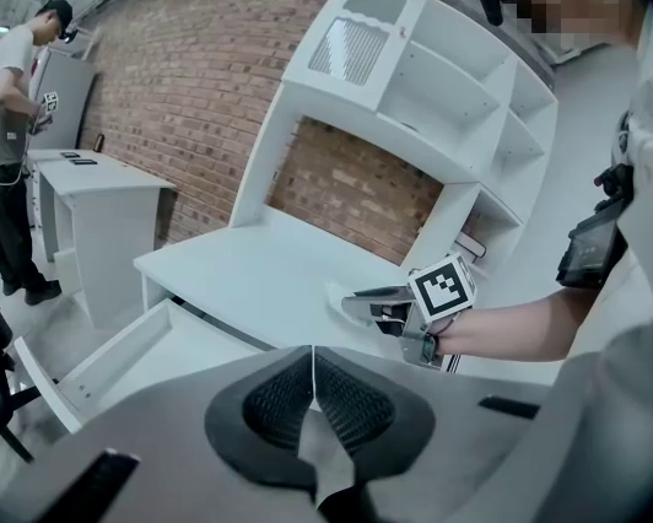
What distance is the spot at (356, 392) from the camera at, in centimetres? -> 7.0 centimetres
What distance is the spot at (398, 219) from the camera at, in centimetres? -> 84.7 centimetres
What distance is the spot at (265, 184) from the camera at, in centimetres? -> 70.1 centimetres
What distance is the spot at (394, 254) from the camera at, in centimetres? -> 90.6 centimetres
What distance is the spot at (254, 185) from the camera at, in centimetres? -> 61.1 centimetres
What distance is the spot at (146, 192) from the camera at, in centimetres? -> 64.0 centimetres
